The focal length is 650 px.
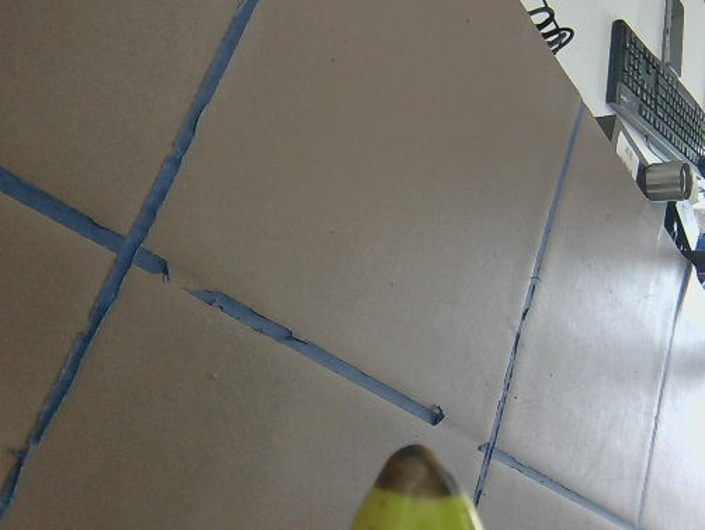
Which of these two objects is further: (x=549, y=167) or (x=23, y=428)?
(x=549, y=167)

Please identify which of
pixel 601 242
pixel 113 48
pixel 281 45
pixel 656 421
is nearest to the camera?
pixel 113 48

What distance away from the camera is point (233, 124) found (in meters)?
0.39

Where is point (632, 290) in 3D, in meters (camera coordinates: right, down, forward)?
(0.361, 0.032, 0.838)

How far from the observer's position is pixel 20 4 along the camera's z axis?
30.4 cm

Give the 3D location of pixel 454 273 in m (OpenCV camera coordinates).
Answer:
(0.087, 0.007, 0.557)

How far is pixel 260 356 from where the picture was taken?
0.41m

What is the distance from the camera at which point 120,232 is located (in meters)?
0.34

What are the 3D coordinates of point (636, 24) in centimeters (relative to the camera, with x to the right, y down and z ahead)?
(47.7, -40.3, 107.9)

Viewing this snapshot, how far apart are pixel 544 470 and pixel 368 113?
1.384 ft

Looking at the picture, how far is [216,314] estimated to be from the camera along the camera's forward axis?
38.7 centimetres

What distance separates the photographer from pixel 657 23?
1155 millimetres

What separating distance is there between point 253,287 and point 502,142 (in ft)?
1.03

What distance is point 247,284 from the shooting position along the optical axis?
402 millimetres

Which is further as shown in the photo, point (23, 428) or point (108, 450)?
point (108, 450)

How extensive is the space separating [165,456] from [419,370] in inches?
8.86

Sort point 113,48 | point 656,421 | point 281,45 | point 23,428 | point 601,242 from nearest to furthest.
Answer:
point 23,428, point 113,48, point 281,45, point 601,242, point 656,421

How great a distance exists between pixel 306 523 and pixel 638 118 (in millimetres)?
873

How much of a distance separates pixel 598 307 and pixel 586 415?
12.5 cm

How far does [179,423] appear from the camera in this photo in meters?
0.37

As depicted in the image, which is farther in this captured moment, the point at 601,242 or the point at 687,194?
the point at 687,194

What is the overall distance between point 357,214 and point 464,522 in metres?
0.35

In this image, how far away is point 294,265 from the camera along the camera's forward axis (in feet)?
1.41
